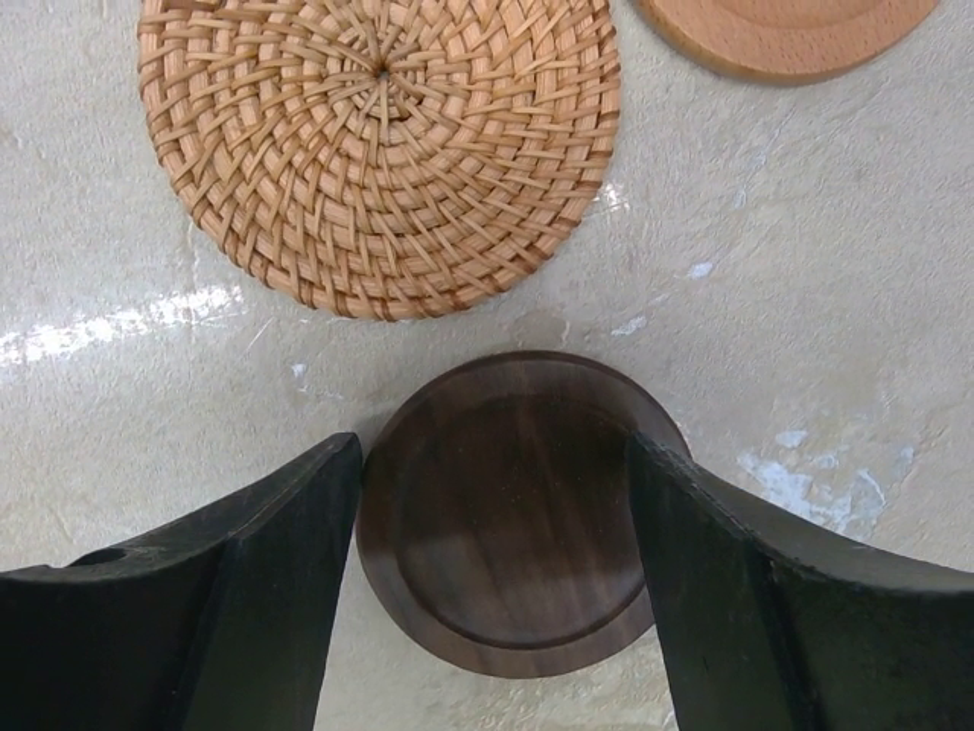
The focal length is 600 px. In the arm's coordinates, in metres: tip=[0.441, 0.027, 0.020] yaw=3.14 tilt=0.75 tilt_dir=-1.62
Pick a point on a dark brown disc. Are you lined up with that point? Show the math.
Dark brown disc: pixel (498, 549)
Where the gripper would land, going straight down: (493, 446)
Gap right in the picture ≈ 0.001 m
Gap up in the picture ≈ -0.027 m
Picture right, in the arm's axes = (cos(yaw), sin(yaw)) = (cos(3.14), sin(3.14)) = (-1.000, 0.002)
Picture up, in the arm's axes = (-sin(yaw), cos(yaw)) = (-0.002, -1.000)
Move = gap right × picture right + gap up × picture up = 0.001 × (-1.000, 0.002) + (-0.027) × (-0.002, -1.000) = (-0.001, 0.027) m
Goal = tip + move = (0.441, 0.027) + (-0.001, 0.027) = (0.440, 0.054) m
Length of the move = √((-0.001)² + 0.027²) = 0.027 m
Lined up (within 0.02 m)? 0.027 ≥ 0.02, so no
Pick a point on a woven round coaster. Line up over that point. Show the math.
Woven round coaster: pixel (390, 159)
Where the gripper would land, going straight down: (493, 446)
Gap right in the picture ≈ -0.024 m
Gap up in the picture ≈ 0.069 m
Picture right, in the arm's axes = (cos(yaw), sin(yaw)) = (cos(3.14), sin(3.14)) = (-1.000, 0.002)
Picture up, in the arm's axes = (-sin(yaw), cos(yaw)) = (-0.002, -1.000)
Move = gap right × picture right + gap up × picture up = -0.024 × (-1.000, 0.002) + 0.069 × (-0.002, -1.000) = (0.024, -0.069) m
Goal = tip + move = (0.441, 0.027) + (0.024, -0.069) = (0.465, -0.042) m
Length of the move = √(0.024² + (-0.069)²) = 0.073 m
Lined up already (within 0.02 m)? 0.073 ≥ 0.02, so no
